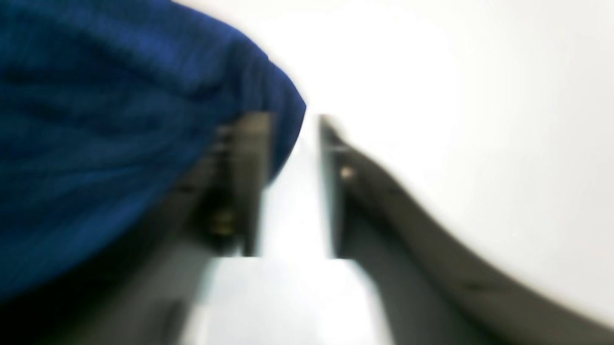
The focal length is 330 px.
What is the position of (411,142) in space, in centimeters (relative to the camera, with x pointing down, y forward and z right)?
(-1.6, 18.0, 5.6)

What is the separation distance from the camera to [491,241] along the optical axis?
0.204m

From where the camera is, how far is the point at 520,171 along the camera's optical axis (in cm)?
19.8

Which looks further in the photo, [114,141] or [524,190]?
[524,190]

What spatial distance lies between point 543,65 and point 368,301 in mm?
164

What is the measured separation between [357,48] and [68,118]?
130 mm

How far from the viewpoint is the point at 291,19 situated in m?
0.155

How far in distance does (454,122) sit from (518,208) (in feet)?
0.228

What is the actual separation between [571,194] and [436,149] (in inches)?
3.85

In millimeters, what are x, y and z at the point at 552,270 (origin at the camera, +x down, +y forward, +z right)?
(62, 218, 155)

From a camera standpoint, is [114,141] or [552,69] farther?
[552,69]

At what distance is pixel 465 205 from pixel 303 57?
12.3 cm

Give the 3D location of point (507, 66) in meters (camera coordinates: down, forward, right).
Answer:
(-0.057, 0.183, 0.108)

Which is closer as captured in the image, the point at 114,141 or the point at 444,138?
the point at 114,141

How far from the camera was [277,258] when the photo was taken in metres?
0.177

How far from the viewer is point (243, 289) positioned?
17.7cm

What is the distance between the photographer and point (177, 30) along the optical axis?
12.3 cm

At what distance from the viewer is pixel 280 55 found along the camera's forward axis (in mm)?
157

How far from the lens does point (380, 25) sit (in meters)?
0.165

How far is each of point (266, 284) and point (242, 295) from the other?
0.045 ft

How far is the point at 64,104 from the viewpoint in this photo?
120 mm
